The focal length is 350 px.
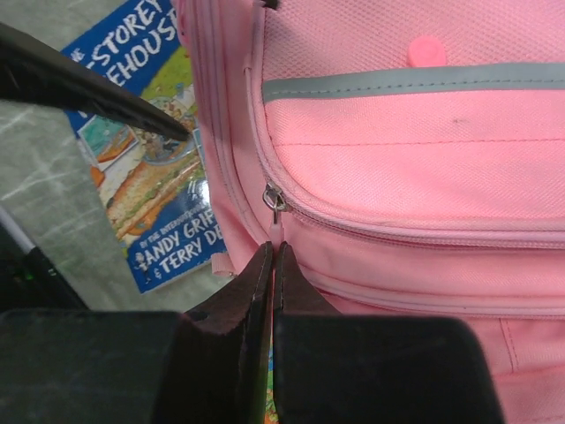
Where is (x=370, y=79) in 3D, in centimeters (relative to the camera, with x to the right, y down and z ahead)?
(3.3, -5.3, 14.2)

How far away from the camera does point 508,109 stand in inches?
5.28

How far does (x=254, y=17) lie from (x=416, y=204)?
0.334 ft

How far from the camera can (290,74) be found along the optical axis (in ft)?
0.482

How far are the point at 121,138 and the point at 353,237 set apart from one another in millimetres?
194

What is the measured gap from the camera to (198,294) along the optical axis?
264mm

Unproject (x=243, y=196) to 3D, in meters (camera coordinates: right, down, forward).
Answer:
(-0.022, -0.007, 0.166)

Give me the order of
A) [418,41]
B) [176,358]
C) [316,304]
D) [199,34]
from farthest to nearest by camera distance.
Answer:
1. [199,34]
2. [418,41]
3. [316,304]
4. [176,358]

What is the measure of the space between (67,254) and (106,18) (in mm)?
190

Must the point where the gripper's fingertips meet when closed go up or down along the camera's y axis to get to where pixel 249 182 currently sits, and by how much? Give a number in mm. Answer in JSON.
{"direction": "up", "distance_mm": 32}

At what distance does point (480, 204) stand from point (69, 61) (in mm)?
156

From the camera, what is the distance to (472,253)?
14.1 centimetres

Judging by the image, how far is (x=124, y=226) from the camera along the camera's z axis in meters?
0.251

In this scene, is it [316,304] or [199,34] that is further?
[199,34]

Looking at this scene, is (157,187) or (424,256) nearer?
(424,256)

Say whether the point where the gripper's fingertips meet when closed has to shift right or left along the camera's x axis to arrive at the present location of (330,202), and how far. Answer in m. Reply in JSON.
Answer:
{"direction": "right", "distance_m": 0.022}

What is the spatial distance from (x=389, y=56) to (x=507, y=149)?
0.059 m

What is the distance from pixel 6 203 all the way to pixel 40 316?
35.0 cm

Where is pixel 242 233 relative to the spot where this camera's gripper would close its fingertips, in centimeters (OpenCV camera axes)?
(-1.9, -0.7, 2.7)

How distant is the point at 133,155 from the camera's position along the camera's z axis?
25.1cm

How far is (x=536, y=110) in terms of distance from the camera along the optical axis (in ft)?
0.435

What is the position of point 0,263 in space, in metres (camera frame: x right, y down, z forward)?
(-0.238, 0.044, 0.283)

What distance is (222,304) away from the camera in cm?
8.4

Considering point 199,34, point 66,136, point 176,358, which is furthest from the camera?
point 66,136

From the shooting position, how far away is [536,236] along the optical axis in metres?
0.127

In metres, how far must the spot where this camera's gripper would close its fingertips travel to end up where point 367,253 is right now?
0.039

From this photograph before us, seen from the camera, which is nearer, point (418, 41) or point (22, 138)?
point (418, 41)
